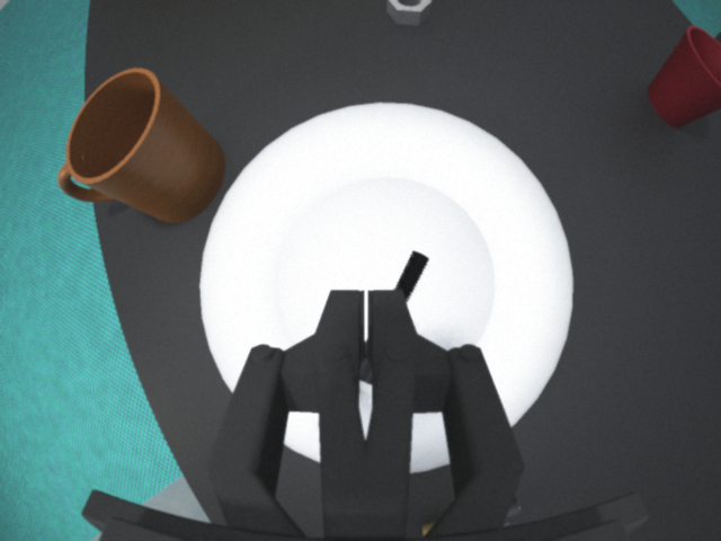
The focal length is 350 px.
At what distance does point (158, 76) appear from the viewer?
253mm

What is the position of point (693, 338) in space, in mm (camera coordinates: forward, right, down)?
(193, 273, 56)

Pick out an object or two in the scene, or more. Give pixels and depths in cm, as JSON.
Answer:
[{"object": "nut", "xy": [409, 14], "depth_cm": 22.8}, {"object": "plate", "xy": [362, 234], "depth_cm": 21.7}, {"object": "cup", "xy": [688, 80], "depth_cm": 16.1}, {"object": "mug", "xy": [160, 161], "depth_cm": 16.4}]

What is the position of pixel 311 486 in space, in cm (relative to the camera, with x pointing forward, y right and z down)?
(20.3, -3.3, 14.4)

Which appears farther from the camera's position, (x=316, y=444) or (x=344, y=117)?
(x=344, y=117)

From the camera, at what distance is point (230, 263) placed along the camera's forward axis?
0.695ft

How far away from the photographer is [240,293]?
0.690 ft

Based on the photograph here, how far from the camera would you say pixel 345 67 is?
23.8cm

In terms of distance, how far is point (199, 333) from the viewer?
0.723 feet

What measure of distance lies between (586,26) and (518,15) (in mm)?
76

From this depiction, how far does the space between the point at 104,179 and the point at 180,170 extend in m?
0.05

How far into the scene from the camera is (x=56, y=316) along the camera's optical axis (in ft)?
3.29

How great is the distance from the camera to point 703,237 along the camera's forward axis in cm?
20.2

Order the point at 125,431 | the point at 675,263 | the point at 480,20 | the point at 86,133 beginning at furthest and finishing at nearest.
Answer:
1. the point at 125,431
2. the point at 480,20
3. the point at 675,263
4. the point at 86,133

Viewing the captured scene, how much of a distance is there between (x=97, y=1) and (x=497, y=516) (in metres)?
0.62

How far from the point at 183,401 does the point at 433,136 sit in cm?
24.8

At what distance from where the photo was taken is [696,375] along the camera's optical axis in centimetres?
18.9
